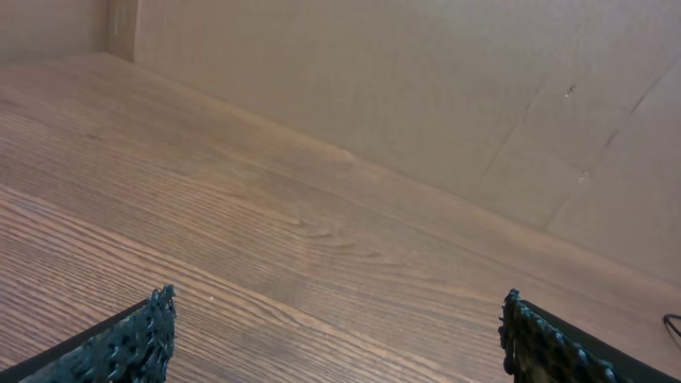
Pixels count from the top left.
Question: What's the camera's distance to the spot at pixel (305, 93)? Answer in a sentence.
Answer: Relative to the camera, the spot at pixel (305, 93) sits at a depth of 606 millimeters.

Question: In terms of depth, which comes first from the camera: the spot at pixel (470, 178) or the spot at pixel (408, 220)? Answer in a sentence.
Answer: Between the spot at pixel (470, 178) and the spot at pixel (408, 220), the one closer to the camera is the spot at pixel (408, 220).

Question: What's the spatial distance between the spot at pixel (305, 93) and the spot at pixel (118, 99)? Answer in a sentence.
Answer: The 3D distance between the spot at pixel (305, 93) and the spot at pixel (118, 99) comes to 287 millimeters.

